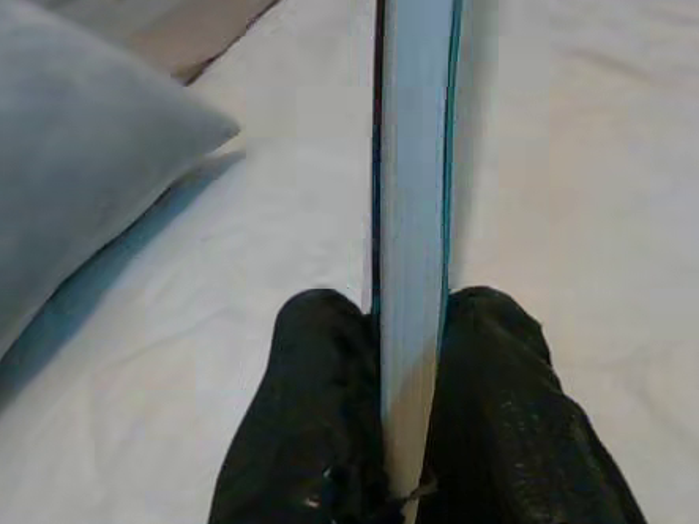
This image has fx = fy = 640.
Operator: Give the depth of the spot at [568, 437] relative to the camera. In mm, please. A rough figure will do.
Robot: 63 millimeters.
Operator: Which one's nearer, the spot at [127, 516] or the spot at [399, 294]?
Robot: The spot at [399, 294].
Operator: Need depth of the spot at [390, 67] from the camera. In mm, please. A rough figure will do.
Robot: 71 millimeters.
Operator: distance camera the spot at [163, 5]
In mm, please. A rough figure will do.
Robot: 684 millimeters.
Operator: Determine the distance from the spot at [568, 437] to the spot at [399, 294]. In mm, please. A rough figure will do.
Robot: 24 millimeters.
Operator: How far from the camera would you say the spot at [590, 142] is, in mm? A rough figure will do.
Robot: 483 millimeters.
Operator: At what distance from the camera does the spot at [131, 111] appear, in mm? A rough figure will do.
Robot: 421 millimeters.
